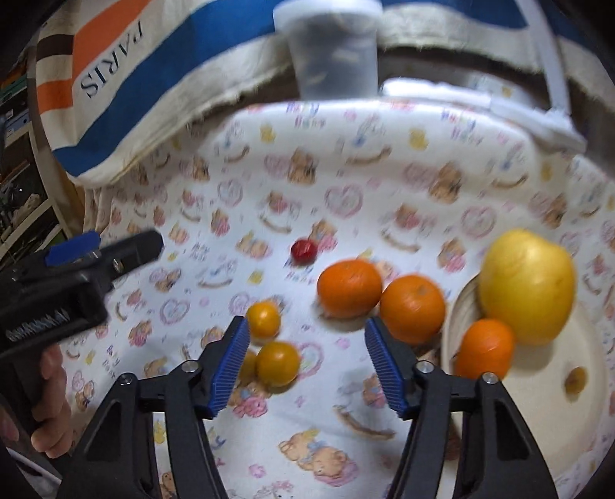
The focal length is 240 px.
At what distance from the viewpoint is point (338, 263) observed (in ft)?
0.58

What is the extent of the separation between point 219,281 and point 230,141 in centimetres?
14.4

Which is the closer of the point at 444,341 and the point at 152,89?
the point at 444,341

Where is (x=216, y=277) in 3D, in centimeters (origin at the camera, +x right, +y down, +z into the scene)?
(-9.4, 1.9, 23.3)

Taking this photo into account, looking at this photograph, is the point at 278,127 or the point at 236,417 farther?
the point at 278,127

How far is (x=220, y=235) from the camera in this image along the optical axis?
28.0cm

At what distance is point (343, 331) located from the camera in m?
0.17

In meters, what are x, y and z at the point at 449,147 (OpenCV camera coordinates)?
(0.115, -0.090, 0.150)

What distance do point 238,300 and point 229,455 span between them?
0.14 meters

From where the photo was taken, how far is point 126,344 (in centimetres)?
16.9

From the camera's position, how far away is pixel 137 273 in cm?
25.2

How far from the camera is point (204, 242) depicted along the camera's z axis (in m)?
0.28

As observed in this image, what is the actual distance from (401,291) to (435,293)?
0.02 m

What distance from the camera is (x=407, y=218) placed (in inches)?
7.97

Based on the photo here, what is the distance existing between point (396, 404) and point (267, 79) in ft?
0.87

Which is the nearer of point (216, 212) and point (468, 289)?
point (468, 289)

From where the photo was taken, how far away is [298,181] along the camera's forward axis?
0.22m

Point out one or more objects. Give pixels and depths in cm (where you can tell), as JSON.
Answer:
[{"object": "pale round plate", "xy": [538, 403]}, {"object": "small round yellow-orange fruits", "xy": [277, 364], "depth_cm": 13.2}, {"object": "bear-printed cloth", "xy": [308, 184], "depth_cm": 21.9}, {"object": "big yellow apple-like fruit", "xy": [527, 286]}]
